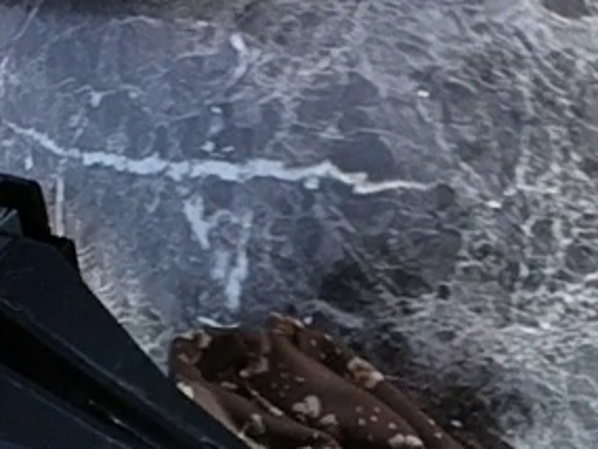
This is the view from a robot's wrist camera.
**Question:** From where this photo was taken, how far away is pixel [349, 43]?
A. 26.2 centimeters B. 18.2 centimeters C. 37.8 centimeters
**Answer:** B

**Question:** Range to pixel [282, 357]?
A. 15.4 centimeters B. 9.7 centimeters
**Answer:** A

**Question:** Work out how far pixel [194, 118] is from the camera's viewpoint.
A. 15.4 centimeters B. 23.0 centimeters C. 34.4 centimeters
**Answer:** B

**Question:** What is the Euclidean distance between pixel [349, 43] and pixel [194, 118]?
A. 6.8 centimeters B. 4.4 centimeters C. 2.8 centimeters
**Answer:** A

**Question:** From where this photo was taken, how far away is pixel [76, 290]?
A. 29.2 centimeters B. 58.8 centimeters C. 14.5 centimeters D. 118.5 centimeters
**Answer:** C

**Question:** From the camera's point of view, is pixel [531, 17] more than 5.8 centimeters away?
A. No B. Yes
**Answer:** B

